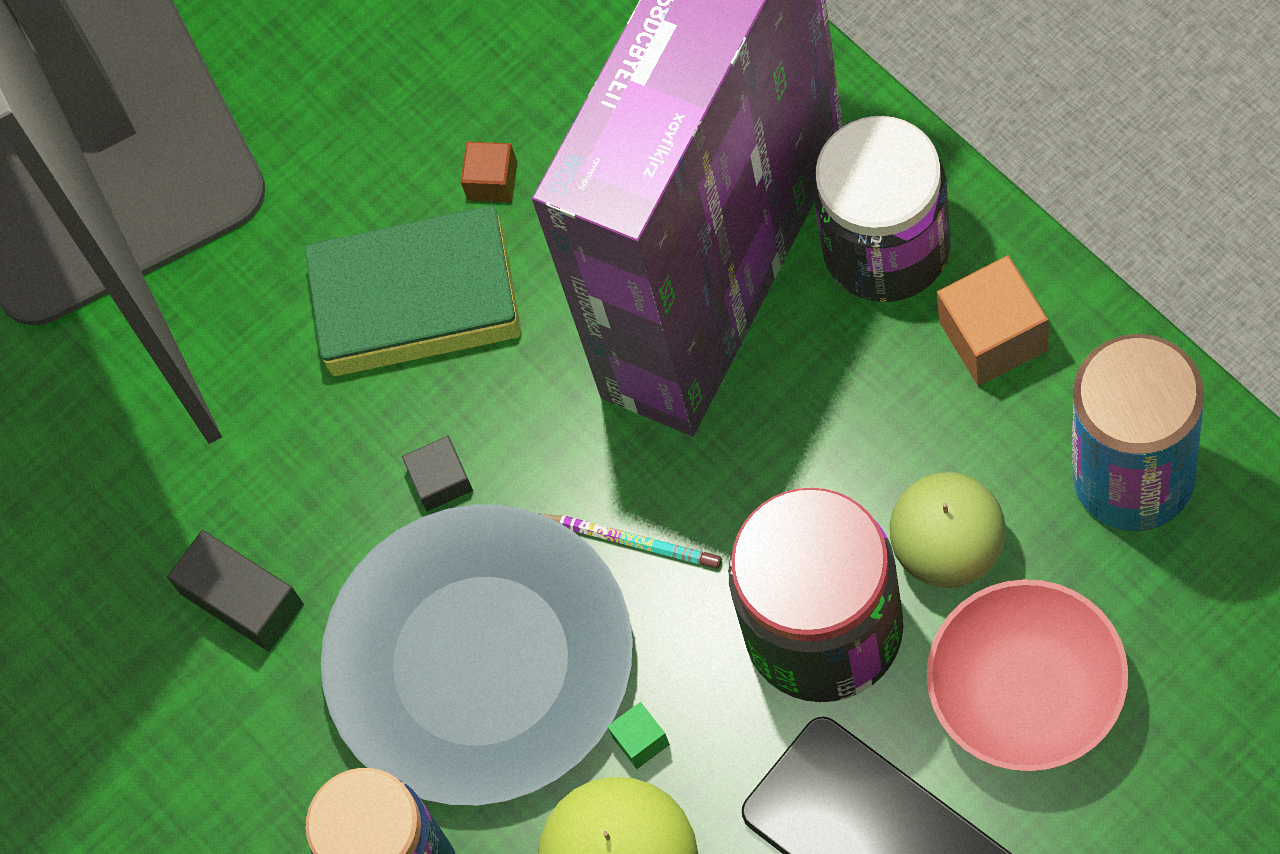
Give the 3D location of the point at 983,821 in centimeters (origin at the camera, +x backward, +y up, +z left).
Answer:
(-168.0, -20.7, -18.0)

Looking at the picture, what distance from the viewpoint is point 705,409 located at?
178.2 centimetres

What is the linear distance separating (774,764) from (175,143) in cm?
51.9

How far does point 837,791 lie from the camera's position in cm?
168.7

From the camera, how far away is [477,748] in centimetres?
172.4

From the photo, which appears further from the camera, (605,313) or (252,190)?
(252,190)

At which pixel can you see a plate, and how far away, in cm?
[477,654], 174.5 cm

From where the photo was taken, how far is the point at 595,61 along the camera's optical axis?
6.162 ft

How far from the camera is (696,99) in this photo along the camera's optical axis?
5.155 ft

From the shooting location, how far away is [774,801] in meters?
1.689

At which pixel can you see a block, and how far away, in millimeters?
[993,320], 1738 millimeters

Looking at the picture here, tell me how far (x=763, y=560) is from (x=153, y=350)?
1.068 ft

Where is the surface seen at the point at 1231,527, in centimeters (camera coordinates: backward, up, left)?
(-172.4, -5.4, -31.8)

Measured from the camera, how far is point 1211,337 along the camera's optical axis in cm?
250.4

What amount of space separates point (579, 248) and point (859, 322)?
255 mm

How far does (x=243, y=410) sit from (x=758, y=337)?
0.295 meters

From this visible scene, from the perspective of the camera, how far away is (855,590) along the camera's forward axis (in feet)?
5.309

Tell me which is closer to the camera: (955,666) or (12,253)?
(955,666)

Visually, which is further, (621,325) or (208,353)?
(208,353)
